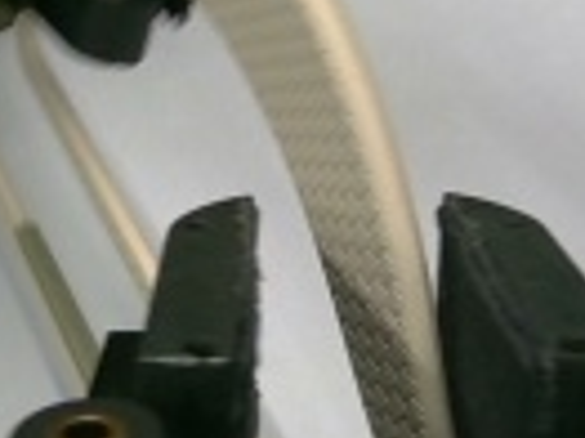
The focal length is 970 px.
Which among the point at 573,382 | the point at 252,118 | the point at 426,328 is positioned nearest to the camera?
the point at 573,382

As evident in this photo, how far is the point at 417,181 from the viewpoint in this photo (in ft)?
0.903

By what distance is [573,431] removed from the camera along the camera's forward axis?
0.245 ft

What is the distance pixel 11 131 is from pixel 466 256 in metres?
0.264

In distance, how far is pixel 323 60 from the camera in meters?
0.095

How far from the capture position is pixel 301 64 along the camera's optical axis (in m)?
0.098

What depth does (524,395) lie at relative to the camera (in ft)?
0.250

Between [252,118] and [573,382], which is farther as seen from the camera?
[252,118]

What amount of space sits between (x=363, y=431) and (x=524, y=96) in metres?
0.119

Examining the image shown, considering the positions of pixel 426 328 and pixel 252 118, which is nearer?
pixel 426 328

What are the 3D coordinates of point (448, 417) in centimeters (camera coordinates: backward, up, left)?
(-9.9, -2.0, -1.6)

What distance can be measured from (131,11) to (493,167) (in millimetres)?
141

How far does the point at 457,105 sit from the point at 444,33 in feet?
0.117

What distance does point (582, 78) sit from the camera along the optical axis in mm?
290

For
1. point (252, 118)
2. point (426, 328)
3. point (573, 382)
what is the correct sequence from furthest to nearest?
point (252, 118) > point (426, 328) > point (573, 382)

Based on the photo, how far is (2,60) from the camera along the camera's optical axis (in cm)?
36.0

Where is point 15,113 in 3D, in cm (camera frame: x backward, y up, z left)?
(-33.5, 3.7, 9.6)

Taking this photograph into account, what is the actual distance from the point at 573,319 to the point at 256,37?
49 millimetres

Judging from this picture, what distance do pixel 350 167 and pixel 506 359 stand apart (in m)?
0.026

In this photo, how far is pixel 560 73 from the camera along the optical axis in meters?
0.294

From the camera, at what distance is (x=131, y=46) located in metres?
0.168

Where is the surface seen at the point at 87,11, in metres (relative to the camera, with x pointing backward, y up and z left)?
(-0.158, 0.034, 0.034)
